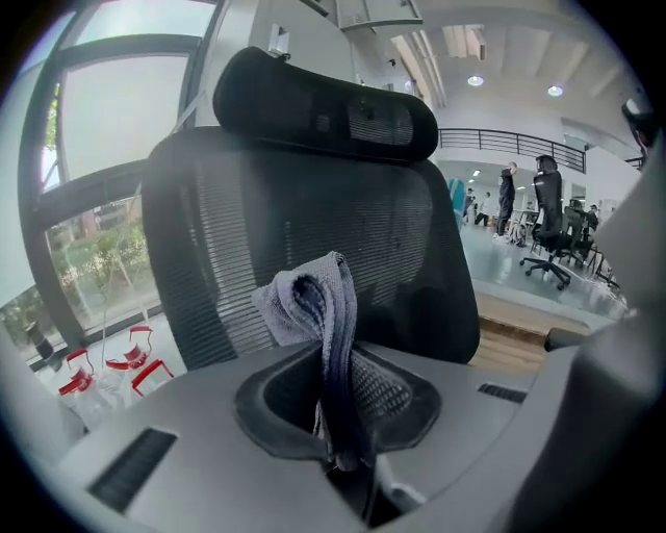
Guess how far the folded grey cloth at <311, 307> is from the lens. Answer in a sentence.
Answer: The folded grey cloth at <311, 307> has a depth from the camera of 4.0in.
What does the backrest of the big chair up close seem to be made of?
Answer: Black mesh fabric
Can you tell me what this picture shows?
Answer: A gripper holds a bluish-grey cloth in front of a black mesh office chair, with large windows on the left and people and more chairs in a bright open room behind.
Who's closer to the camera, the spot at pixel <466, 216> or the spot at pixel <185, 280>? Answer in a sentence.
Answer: Measured from the camera, the closer of the spot at pixel <466, 216> and the spot at pixel <185, 280> is the spot at pixel <185, 280>.
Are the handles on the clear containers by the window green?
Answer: No, they're red.
